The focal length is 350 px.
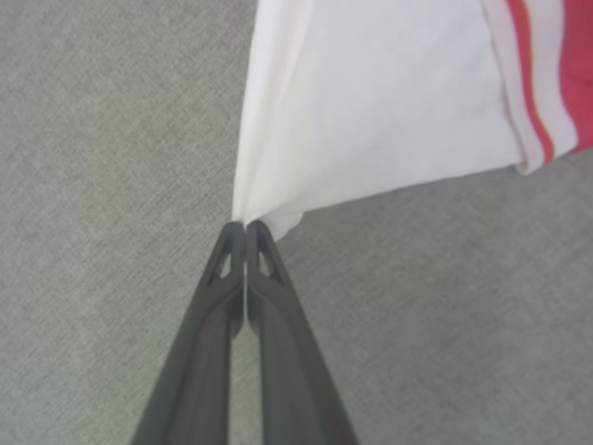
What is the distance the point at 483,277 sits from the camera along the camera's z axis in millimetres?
121

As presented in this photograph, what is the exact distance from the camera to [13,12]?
5.96 inches

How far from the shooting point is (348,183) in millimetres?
122

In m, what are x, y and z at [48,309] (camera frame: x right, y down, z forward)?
(-0.112, 0.040, 0.146)

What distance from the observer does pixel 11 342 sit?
15.2 centimetres

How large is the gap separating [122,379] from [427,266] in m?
0.129

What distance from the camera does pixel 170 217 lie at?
0.134 metres

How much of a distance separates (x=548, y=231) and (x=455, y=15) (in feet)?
0.243

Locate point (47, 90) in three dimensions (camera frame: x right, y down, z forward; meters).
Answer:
(-0.114, -0.061, 0.145)

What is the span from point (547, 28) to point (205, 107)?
0.114 meters

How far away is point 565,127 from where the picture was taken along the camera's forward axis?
0.113 m

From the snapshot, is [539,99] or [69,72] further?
[69,72]

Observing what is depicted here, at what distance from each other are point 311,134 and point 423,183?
0.135 feet

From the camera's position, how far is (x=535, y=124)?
11.3 centimetres

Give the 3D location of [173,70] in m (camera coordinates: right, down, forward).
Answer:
(-0.049, -0.061, 0.132)

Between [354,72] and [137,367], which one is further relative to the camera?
[137,367]

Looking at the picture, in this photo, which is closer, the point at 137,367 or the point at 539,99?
the point at 539,99

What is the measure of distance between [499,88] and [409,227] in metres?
0.051

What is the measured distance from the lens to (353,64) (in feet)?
0.382

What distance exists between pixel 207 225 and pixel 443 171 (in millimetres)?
85

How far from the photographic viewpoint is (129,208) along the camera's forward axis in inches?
5.37
